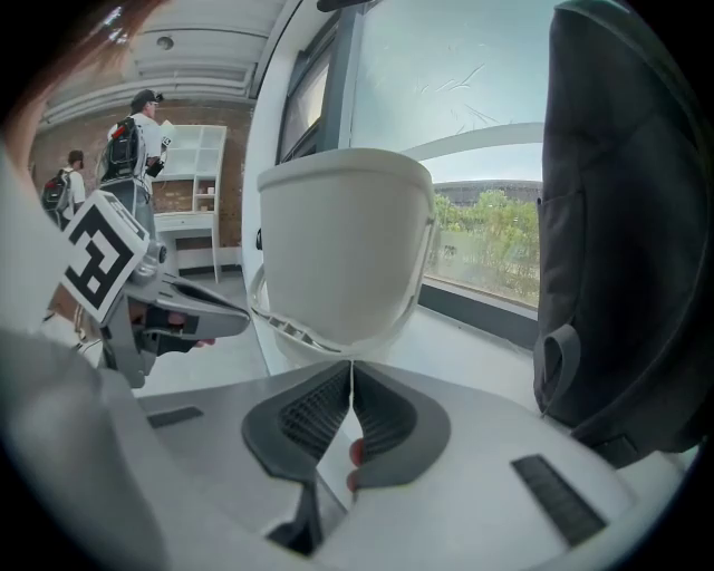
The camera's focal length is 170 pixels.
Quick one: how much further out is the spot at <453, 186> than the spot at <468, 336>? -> roughly 3.5 in
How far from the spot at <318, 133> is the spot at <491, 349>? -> roughly 34.2 in
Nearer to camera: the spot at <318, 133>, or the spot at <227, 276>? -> the spot at <318, 133>
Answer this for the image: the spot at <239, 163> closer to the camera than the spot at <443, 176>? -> no
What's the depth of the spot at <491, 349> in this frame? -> roughly 8.5 in
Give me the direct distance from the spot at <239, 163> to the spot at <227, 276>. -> roughly 58.6 in
